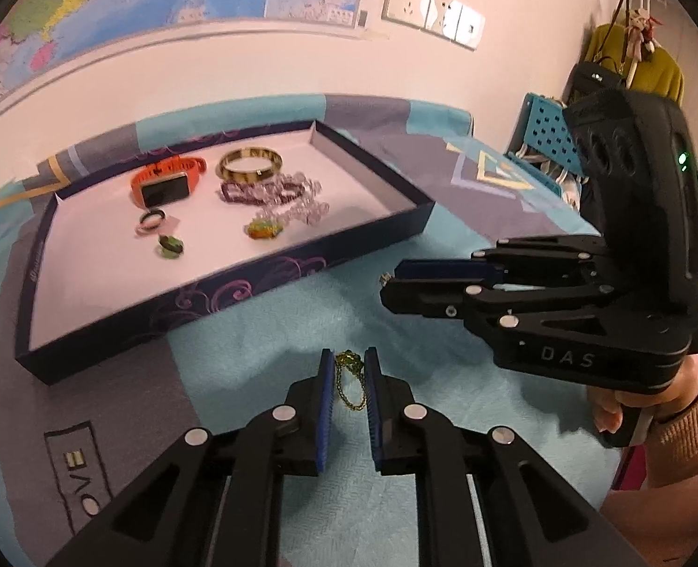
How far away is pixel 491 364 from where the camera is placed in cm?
15.7

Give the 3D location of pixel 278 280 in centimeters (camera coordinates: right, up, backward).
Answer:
(-4.0, 0.2, -16.2)

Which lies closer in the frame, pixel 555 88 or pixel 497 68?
pixel 497 68

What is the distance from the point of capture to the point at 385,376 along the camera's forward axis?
9.7cm

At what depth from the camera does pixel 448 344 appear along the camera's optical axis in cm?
16.2

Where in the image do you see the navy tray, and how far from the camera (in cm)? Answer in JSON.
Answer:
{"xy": [233, 301], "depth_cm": 14.9}

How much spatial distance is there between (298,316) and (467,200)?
0.749ft

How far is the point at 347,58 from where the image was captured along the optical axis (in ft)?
1.06

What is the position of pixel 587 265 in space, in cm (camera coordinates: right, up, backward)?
(12.4, 1.0, -11.1)

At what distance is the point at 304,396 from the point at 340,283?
0.317 feet

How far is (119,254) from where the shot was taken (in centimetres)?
15.6

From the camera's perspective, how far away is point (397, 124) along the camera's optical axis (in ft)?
1.44

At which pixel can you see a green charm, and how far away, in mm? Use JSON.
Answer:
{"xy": [351, 385], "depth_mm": 136}

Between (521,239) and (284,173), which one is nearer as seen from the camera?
(521,239)

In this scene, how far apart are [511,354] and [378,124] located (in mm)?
437

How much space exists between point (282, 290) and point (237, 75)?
29.6cm

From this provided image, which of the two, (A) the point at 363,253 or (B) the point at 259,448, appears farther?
(A) the point at 363,253

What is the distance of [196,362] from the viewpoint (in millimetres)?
128

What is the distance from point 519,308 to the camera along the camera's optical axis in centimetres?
9.8

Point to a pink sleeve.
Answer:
(672,427)
